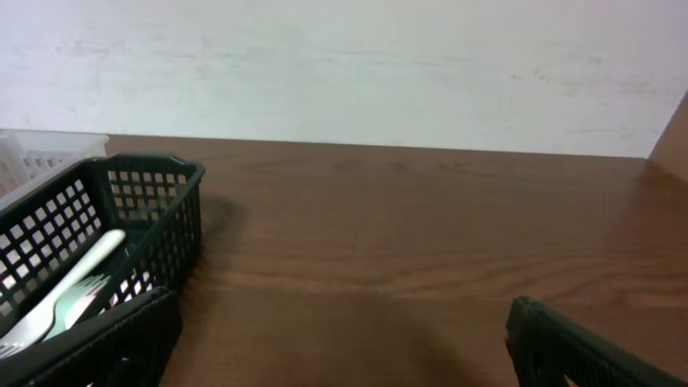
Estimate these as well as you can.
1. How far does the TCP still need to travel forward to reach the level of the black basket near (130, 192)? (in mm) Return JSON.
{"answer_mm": 262}
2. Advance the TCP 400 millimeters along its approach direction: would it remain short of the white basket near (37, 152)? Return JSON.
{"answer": false}
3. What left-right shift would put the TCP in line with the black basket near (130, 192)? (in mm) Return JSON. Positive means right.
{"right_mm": -225}
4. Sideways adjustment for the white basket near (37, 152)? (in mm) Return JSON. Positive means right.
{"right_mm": -338}
